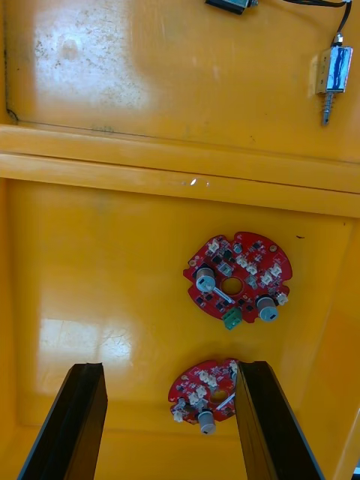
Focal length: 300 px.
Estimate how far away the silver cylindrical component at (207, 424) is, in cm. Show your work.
Actual span ≈ 2.3 cm
Edges: (204, 411), (209, 433)
Apparent span = sqrt((209 - 204)^2 + (433 - 411)^2) = 23 px
Distance from the camera = focal length * actual span / apparent span = 300 * 2.3 / 23 = 30.0 cm
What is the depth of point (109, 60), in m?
0.220
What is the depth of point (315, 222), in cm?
25.8
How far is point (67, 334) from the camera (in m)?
0.285
